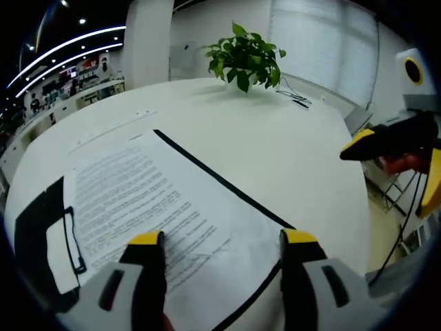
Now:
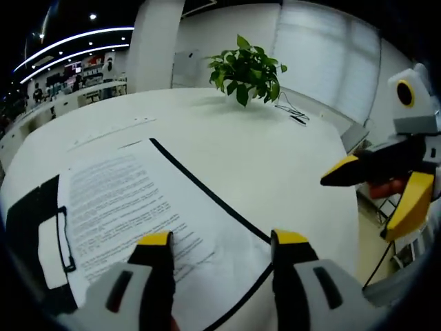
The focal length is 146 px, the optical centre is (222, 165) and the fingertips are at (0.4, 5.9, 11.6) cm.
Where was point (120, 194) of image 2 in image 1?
[129, 187]
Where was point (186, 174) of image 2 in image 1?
[194, 162]
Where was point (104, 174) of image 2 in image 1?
[109, 169]
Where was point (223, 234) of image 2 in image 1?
[237, 220]
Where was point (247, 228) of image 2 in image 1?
[262, 213]
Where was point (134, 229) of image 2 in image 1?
[145, 223]
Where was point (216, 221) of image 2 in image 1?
[229, 207]
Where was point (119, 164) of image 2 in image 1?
[124, 157]
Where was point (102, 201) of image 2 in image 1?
[109, 196]
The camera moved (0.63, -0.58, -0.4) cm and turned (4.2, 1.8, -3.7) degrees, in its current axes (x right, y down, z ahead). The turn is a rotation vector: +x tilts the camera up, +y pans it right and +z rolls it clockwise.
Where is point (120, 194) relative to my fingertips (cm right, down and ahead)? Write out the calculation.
In image 1: (129, 187)
Lens distortion: too large to triangulate
Depth ~ 15.4 cm
Right of the camera ~ -13.2 cm
Down from the camera ~ 3.7 cm
From the fingertips = (right, down, depth) - fingertips = (-13.2, 3.7, 15.4) - (0.4, 5.9, 11.6) = (-13.6, -2.2, 3.8) cm
Between the fingers? no
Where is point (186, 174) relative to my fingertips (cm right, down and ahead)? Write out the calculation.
In image 1: (194, 162)
Lens distortion: small
With the camera's turn undone = (194, 162) rotated by (-4.2, -1.8, 3.7) degrees = (189, 171)
Shift in x = 189 - 186 = 3 px, too small to triangulate
Depth ~ 22.0 cm
Right of the camera = (x - centre x) * depth / focal length = (186 - 222) * 22.0 / 146 = -5.4 cm
Down from the camera = (y - centre y) * depth / focal length = (174 - 165) * 22.0 / 146 = 1.4 cm
From the fingertips = (right, down, depth) - fingertips = (-5.4, 1.4, 22.0) - (0.4, 5.9, 11.6) = (-5.8, -4.5, 10.4) cm
Between the fingers? no
